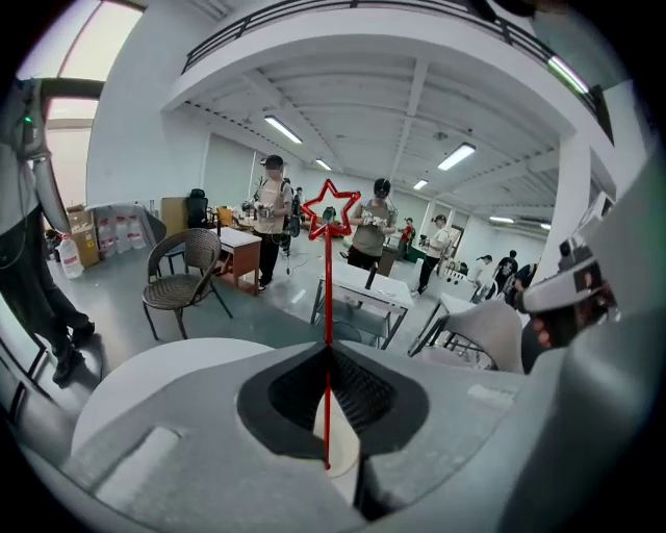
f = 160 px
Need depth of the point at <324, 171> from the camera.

About 16.6 feet

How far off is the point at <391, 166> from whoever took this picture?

About 12.6 feet

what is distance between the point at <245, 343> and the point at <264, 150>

About 18.2 feet

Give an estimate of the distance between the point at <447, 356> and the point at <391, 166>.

About 15.3 feet

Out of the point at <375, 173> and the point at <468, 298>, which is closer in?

The point at <468, 298>

